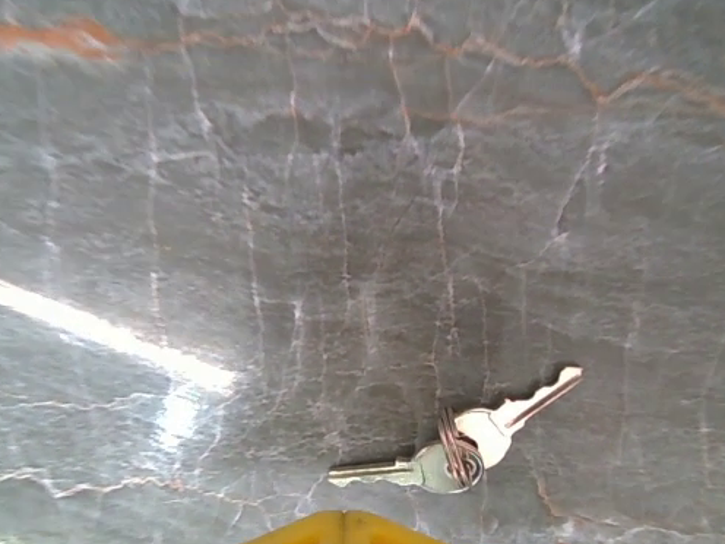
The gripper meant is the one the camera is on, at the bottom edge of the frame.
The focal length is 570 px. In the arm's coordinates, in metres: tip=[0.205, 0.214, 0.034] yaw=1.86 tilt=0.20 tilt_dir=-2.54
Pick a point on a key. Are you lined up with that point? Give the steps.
Key: at (426, 468)
Where the gripper would land: (355, 470)
Gap right in the picture ≈ 0.014 m
Gap up in the picture ≈ 0.000 m
Picture right, in the arm's axes = (cos(yaw), sin(yaw)) = (cos(1.86), sin(1.86)) = (-0.285, 0.958)
Picture up, in the arm's axes = (-sin(yaw), cos(yaw)) = (-0.958, -0.285)
Move = gap right * picture right + gap up * picture up = 0.014 * (-0.285, 0.958) + 0.000 * (-0.958, -0.285) = (-0.004, 0.013) m
Goal = tip + move = (0.205, 0.214) + (-0.004, 0.013) = (0.201, 0.227) m
Length of the move = sqrt((-0.004)^2 + 0.013^2) = 0.014 m
Lined up (within 0.02 m)? 0.014 < 0.02, so yes
